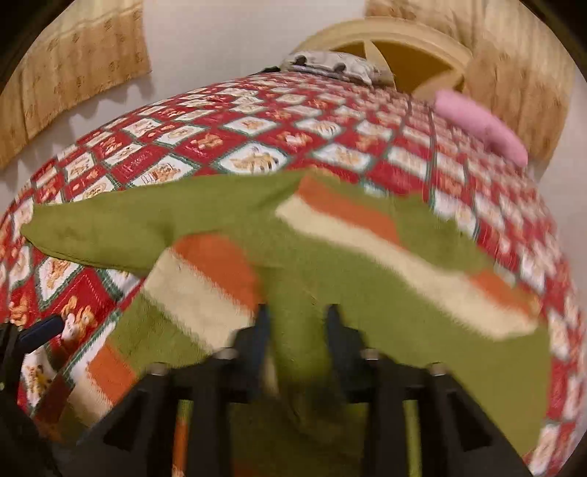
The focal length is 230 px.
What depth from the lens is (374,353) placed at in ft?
0.255

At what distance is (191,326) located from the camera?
0.448 ft

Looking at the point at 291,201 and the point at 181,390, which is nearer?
the point at 181,390

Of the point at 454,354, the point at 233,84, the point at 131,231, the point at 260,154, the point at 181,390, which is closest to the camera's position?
the point at 181,390

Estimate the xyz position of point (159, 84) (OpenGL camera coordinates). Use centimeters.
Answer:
(-98.7, 122.0, -106.4)

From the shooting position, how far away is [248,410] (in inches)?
4.28

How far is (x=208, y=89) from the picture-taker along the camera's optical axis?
66.9cm

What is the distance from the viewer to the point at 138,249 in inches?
6.70

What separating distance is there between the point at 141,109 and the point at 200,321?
2.652 ft

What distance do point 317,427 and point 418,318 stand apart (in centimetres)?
10.9

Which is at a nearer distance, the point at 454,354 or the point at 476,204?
the point at 454,354

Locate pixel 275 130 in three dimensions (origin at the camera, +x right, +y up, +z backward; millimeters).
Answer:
(-36, 218, -358)

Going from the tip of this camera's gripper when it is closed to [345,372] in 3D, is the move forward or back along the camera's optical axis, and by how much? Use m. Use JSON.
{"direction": "back", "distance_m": 0.056}

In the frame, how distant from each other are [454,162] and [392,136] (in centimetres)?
16.6

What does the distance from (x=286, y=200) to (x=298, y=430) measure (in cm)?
20.1

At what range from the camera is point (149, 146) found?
0.321m

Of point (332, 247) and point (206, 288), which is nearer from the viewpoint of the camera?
point (206, 288)

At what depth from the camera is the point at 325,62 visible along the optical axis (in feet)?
3.086

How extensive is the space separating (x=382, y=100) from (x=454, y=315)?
0.896 m

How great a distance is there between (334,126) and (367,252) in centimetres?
34.9

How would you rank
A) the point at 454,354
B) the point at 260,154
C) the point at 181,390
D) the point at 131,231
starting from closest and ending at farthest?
the point at 181,390
the point at 454,354
the point at 131,231
the point at 260,154

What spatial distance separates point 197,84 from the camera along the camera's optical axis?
4.379 feet

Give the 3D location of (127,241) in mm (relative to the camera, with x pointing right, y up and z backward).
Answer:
(-165, 11, -176)

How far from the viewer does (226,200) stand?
225mm

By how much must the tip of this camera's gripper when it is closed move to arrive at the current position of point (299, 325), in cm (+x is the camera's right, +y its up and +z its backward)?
(0.1, -1.0, -1.1)

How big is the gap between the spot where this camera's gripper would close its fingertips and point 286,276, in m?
0.043

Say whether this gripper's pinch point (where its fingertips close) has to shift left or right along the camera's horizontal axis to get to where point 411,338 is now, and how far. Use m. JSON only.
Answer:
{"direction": "right", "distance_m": 0.082}
